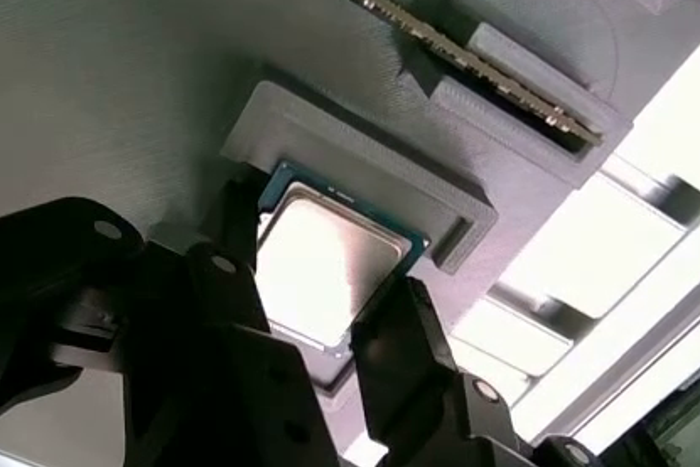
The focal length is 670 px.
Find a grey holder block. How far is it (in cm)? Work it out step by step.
Location: (282, 125)
Edges: (243, 110), (484, 236)
Size in the image = sqrt((484 - 243)^2 + (236 - 110)^2) = 272 px
Real size: about 5.8 cm
Depth = focal length * real size / size in the image = 670 * 5.8 / 272 = 14.3 cm
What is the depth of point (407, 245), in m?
0.143
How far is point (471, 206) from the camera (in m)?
0.140
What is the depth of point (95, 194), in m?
0.152
